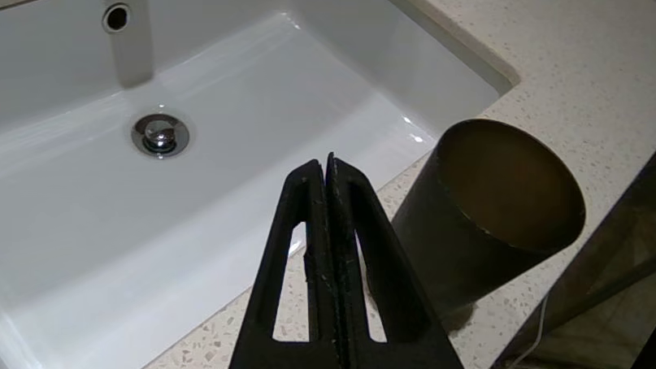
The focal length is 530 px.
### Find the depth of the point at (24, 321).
approximately 349 millimetres

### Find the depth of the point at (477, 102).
approximately 557 millimetres

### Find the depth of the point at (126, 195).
approximately 434 millimetres

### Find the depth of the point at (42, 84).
approximately 419 millimetres

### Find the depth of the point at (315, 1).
approximately 614 millimetres

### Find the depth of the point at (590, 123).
approximately 500 millimetres

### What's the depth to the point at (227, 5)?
approximately 542 millimetres

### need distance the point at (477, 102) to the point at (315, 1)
approximately 216 millimetres

